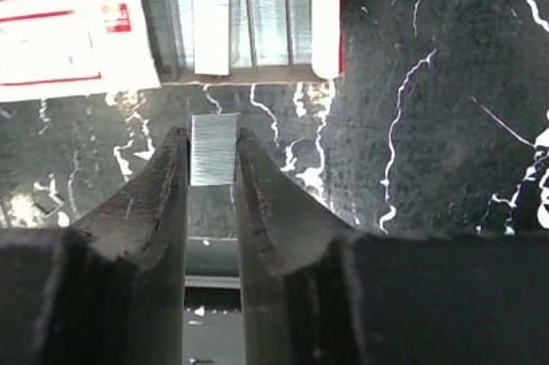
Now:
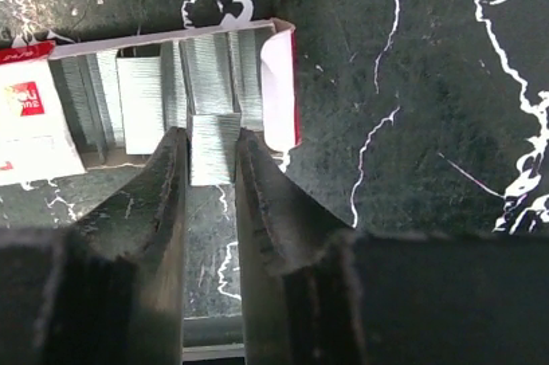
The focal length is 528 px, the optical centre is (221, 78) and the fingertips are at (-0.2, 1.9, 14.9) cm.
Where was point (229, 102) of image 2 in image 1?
[283, 35]
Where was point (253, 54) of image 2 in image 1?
out of view
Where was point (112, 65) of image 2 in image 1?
out of view
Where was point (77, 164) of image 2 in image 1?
[155, 78]
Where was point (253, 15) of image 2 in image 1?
out of view
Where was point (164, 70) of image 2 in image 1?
[231, 3]
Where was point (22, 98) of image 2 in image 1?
[115, 18]
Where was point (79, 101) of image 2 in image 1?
[159, 27]
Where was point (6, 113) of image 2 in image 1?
[101, 31]
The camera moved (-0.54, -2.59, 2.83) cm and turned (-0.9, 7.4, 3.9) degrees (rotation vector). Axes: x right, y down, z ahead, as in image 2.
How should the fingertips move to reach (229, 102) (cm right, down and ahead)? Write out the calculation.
Same point in image 1: (283, 35)
Lens distortion: small
Without the rotation = (283, 35) rotated by (0.9, -7.4, -3.9) degrees = (211, 25)
Shift in y = 25 − 102 = -77 px
Pixels from centre = 25 − 78 = -53 px
Depth = (focal length × move down − pixels from centre × move ahead) / shift = (528 × (-2.59) − (-53) × 2.83) / (-77) = (-1367.52 − (-149.99)) / (-77) = -1217.53 / (-77) = 15.8 cm
Right of the camera = (x − centre x) × depth / focal length = (229 − 221) × 15.8 / 528 = 0.2 cm
Down from the camera = (y − centre y) × depth / focal length = (102 − 78) × 15.8 / 528 = 0.7 cm
Offset = (right, down, depth) − fingertips = (0.2, 0.7, 15.8) − (-0.2, 1.9, 14.9) = (0.4, -1.2, 0.9) cm
Between the fingers? no
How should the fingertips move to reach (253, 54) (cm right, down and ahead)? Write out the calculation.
Same point in image 1: out of view, so can't triangulate
Depth by eye ≈ 14.5 cm
Right of the camera = (x − centre x) × depth / focal length = (253 − 221) × 14.5 / 528 = 0.9 cm
Down from the camera = (y − centre y) × depth / focal length = (54 − 78) × 14.5 / 528 = -0.7 cm
Offset = (right, down, depth) − fingertips = (0.9, -0.7, 14.5) − (-0.2, 1.9, 14.9) = (1.1, -2.6, -0.4) cm
Between the fingers? no
